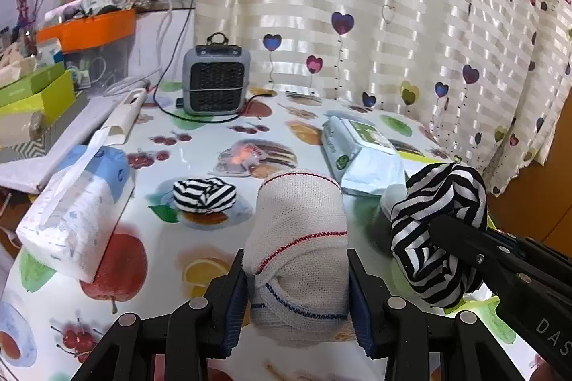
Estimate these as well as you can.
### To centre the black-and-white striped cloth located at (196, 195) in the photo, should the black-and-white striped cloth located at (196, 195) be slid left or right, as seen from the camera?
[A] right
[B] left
A

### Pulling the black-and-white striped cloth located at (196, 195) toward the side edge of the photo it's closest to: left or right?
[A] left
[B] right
A

